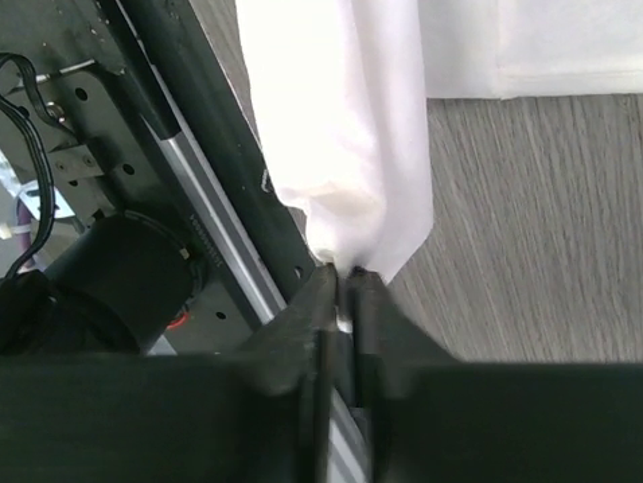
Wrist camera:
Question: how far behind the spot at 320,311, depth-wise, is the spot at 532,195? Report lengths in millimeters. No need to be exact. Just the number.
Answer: 102

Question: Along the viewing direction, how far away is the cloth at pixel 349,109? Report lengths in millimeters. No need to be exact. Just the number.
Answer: 140

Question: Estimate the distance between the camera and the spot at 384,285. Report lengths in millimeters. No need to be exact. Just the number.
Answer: 128

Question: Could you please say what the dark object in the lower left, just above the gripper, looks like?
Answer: It is a black cylindrical part that looks like a piece of machinery.

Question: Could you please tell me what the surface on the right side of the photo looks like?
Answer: It is a greyish-brown surface with a wood-grain pattern.

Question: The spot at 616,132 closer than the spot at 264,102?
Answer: no

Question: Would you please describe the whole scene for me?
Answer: A dark gripper at the bottom of the view is at the lower end of a piece of white fabric, with more white fabric at the upper right. The fabric is over a greyish-brown wood-grain surface. On the left there is black mechanical equipment with a silver rod, a dark cylinder and some cables.

